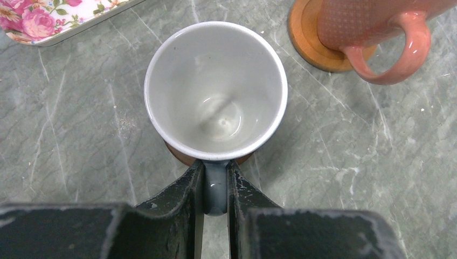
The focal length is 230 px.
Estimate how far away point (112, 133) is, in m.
0.197
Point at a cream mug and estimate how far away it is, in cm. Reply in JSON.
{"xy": [216, 81], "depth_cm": 15.9}
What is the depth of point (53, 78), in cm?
19.9
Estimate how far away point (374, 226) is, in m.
0.033
